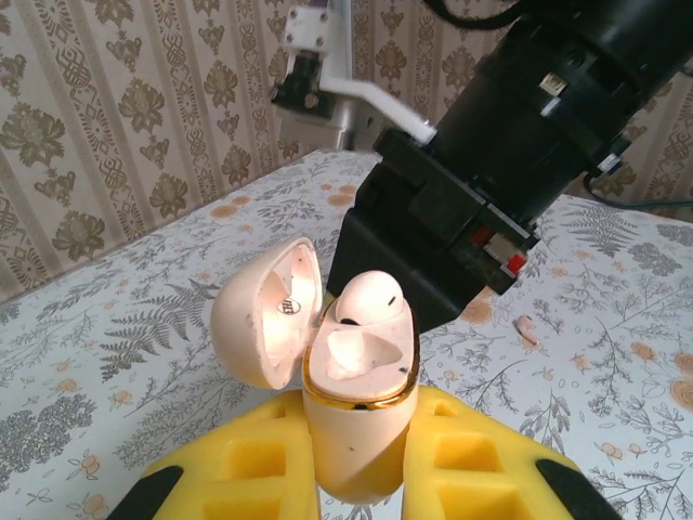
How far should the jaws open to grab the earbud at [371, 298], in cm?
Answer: 1.5 centimeters
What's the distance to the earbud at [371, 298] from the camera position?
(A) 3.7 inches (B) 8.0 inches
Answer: A
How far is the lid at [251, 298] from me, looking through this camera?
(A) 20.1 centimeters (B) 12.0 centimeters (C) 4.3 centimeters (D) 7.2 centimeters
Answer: D
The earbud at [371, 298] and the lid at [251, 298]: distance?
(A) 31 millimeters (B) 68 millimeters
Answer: A
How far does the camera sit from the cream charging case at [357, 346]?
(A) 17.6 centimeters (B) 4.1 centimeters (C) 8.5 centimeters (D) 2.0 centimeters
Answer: C
